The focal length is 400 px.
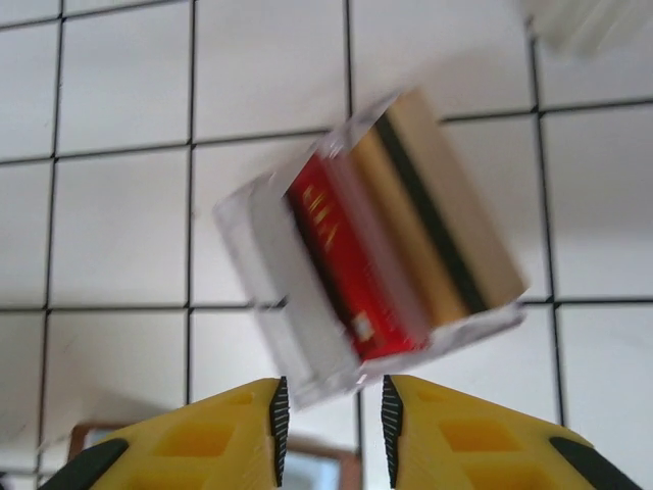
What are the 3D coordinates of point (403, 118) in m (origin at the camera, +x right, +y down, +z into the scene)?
(0.029, -0.049, 0.153)

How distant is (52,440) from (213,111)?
0.226 metres

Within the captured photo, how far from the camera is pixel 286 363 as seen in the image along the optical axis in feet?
0.735

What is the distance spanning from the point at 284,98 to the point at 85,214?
148mm

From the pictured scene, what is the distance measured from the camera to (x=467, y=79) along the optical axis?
0.220 meters

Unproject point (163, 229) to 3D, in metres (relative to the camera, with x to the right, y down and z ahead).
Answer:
(-0.100, -0.012, 0.247)

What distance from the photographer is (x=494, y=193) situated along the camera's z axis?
212 mm

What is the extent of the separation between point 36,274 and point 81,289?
3.6 cm

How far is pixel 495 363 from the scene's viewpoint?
204 millimetres

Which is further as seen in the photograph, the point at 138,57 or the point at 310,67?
the point at 138,57

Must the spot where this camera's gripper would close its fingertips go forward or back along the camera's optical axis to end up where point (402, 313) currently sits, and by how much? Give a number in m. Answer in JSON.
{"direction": "forward", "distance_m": 0.061}

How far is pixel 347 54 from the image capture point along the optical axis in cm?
23.5

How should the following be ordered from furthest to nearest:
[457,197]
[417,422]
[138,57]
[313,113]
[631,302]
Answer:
[138,57]
[313,113]
[631,302]
[457,197]
[417,422]

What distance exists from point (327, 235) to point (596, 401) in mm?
155

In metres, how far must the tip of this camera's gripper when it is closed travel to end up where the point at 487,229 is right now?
0.084

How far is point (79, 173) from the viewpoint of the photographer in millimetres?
262

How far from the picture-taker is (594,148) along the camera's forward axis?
205mm

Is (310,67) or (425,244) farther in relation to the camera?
(310,67)

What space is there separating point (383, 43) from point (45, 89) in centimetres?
23.0

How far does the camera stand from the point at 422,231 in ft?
0.504

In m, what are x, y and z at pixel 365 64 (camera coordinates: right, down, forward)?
(0.023, -0.107, 0.232)

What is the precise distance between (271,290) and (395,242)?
0.094m

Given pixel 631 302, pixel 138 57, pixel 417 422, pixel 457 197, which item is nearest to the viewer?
pixel 417 422

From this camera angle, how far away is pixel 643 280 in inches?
7.68

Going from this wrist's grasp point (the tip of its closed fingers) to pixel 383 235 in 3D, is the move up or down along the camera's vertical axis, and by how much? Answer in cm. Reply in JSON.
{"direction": "up", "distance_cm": 4.0}

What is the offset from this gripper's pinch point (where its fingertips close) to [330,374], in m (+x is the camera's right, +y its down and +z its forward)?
(0.000, 0.033, 0.125)

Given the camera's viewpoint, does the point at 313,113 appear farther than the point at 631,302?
Yes
